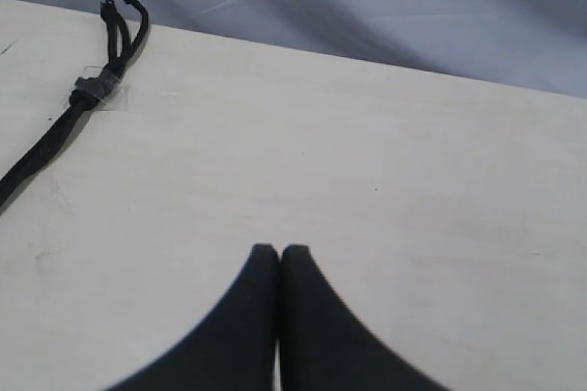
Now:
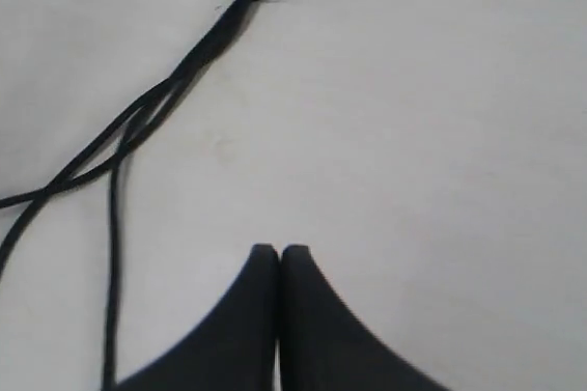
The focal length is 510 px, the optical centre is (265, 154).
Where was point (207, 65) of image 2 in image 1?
[36, 176]
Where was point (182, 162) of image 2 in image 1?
[1, 278]
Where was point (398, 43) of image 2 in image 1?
[221, 143]
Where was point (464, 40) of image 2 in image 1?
[278, 138]
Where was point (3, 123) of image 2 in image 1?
out of view
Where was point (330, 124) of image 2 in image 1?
[156, 225]
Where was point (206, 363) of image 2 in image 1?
on the gripper
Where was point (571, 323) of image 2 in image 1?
hidden
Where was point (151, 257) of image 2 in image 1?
out of view
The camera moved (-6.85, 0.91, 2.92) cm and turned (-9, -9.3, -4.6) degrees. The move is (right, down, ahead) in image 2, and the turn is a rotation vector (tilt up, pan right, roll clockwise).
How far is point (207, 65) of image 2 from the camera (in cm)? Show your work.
In image 1: (36, 176)
Lens distortion: small
Corrected for the turn = (36, 176) rotated by (9, 9.3, 4.6) degrees = (130, 82)
Disparity in x = 130 − 207 = -77 px
Pixels from centre = 130 − 265 = -135 px
Depth = (focal length × move right − pixels from centre × move ahead) / disparity = (510 × (-6.85) − (-135) × 2.92) / (-77) = (-3493.5 − (-394.2)) / (-77) = -3099.3 / (-77) = 40.3 cm
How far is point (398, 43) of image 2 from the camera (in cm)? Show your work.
In image 1: (221, 143)
Lens distortion: small
Corrected for the turn = (221, 143) rotated by (9, 9.3, 4.6) degrees = (308, 62)
Disparity in x = 308 − 398 = -90 px
Pixels from centre = 308 − 265 = 43 px
Depth = (focal length × move right − pixels from centre × move ahead) / disparity = (510 × (-6.85) − 43 × 2.92) / (-90) = (-3493.5 − 125.56) / (-90) = -3619.06 / (-90) = 40.2 cm
